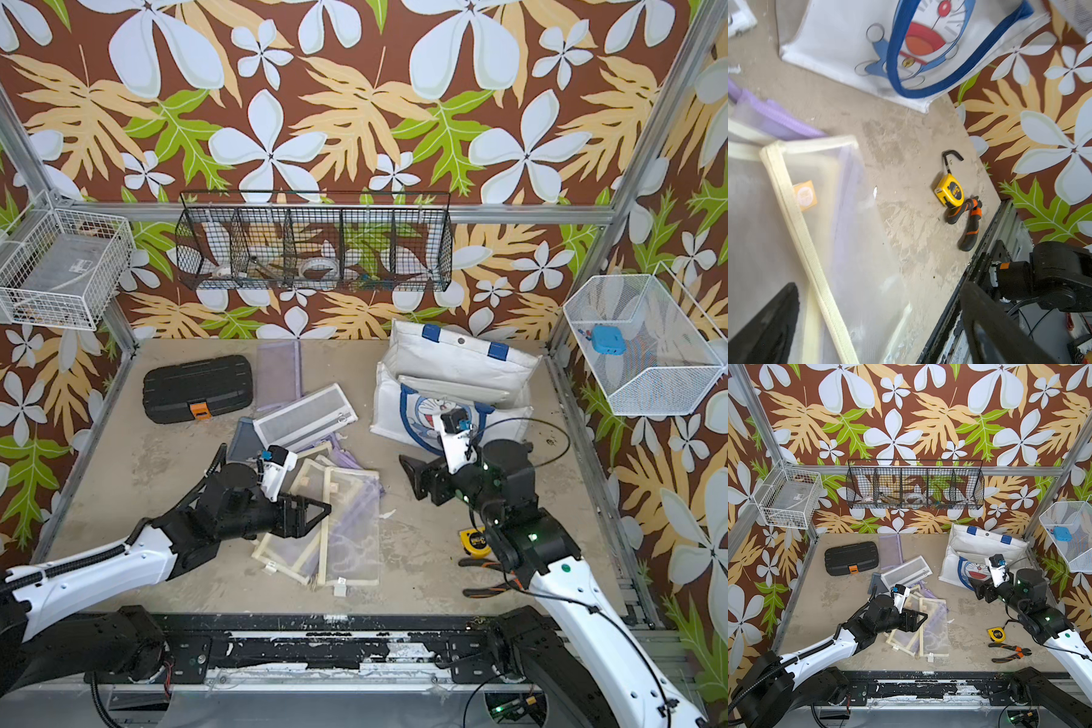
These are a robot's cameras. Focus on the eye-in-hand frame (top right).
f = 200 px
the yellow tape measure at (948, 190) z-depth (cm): 38.4
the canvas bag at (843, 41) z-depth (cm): 25.3
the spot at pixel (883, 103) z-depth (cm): 36.9
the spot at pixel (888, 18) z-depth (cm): 24.5
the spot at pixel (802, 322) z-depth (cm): 15.3
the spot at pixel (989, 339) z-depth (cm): 7.9
